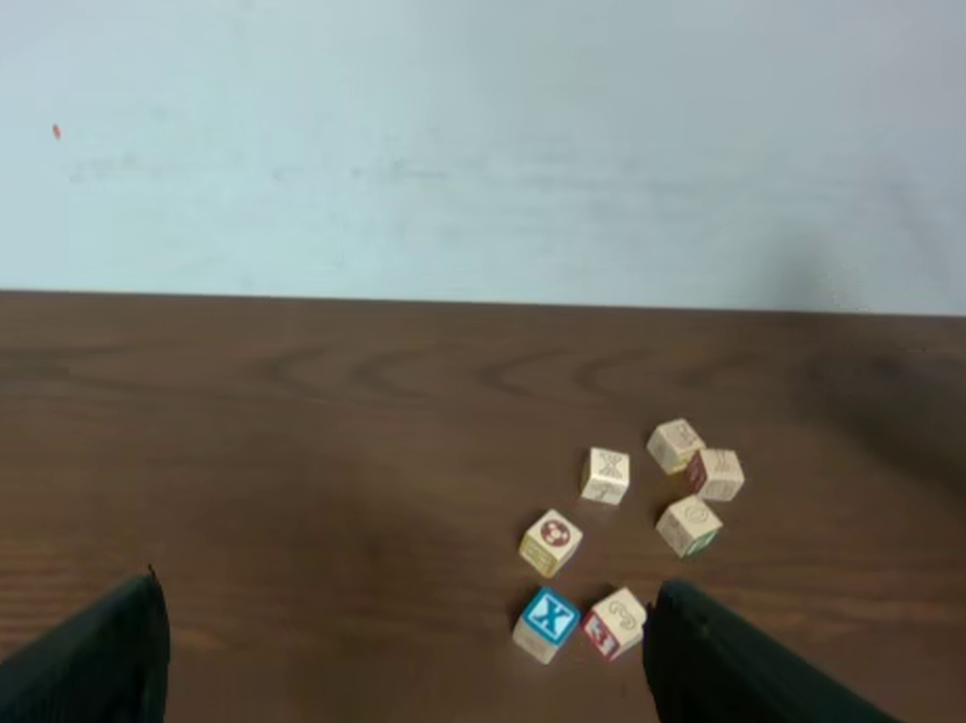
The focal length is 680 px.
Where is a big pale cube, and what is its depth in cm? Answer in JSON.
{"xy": [690, 524], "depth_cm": 49.6}
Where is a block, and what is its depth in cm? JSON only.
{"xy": [545, 623], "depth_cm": 43.6}
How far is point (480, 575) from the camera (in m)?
0.489
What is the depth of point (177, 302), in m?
0.661
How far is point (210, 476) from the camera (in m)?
0.528
